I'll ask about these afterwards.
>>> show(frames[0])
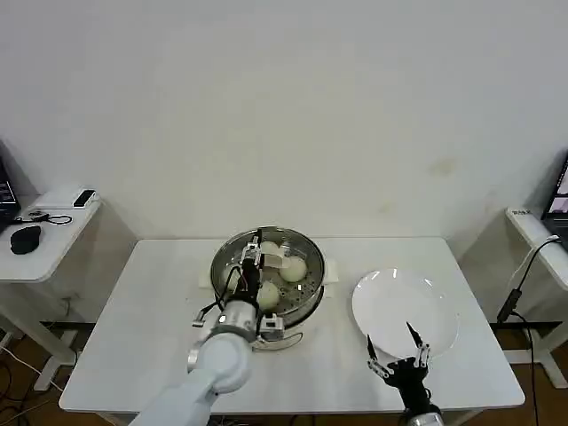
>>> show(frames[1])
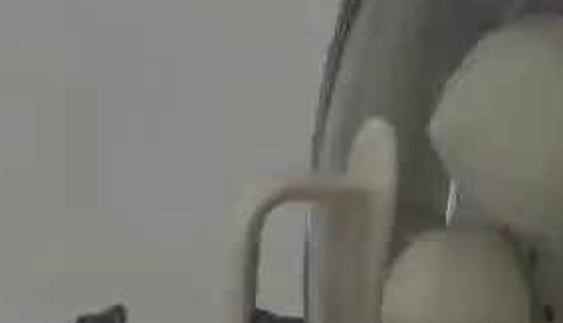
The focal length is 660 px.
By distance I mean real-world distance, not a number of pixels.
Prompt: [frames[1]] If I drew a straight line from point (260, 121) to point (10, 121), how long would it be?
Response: around 7.8 inches

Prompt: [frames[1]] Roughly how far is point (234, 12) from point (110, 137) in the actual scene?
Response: around 5.5 inches

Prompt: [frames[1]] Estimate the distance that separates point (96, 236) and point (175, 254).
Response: around 2.6 inches

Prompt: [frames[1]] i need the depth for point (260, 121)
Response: around 21.0 inches

